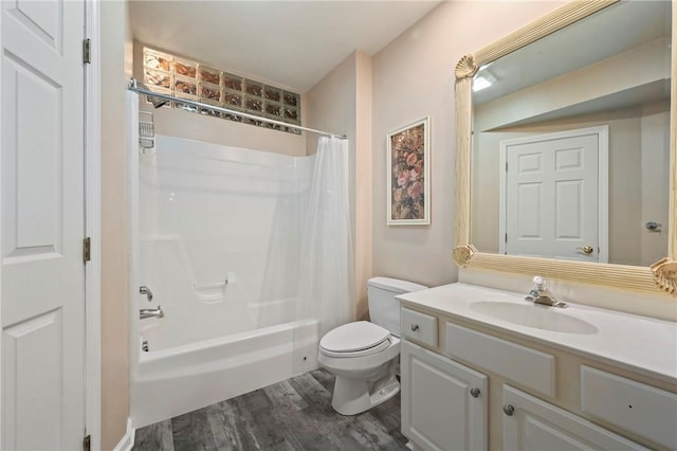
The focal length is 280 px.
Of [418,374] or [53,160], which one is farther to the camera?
[418,374]

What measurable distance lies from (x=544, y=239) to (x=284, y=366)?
179 cm

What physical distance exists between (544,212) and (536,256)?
8.3 inches

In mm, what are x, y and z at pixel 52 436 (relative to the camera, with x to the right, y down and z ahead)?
(-943, 695, 912)

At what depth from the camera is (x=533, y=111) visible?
1.33m

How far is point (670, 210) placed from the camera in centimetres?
97

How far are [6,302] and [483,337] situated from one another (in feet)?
4.86

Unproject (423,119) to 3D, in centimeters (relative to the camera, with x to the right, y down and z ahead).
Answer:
(57, -72, 186)

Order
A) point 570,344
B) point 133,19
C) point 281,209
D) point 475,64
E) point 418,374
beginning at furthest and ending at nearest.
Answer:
point 281,209, point 133,19, point 475,64, point 418,374, point 570,344

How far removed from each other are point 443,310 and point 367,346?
609mm

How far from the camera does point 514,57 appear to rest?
140cm

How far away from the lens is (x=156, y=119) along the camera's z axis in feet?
7.36

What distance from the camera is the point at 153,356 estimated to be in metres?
1.58

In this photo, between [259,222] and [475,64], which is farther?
[259,222]

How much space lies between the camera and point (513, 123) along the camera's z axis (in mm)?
1411

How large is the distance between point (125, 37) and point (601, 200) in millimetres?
2342

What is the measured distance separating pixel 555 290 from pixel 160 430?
2.14m

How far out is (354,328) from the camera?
1848 millimetres

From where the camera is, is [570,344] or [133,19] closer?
[570,344]

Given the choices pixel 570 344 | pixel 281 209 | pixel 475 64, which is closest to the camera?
pixel 570 344

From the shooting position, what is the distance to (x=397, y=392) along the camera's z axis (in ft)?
5.97

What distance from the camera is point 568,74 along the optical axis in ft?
4.01

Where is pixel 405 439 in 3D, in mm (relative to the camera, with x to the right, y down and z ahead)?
(349, 1115, 1439)
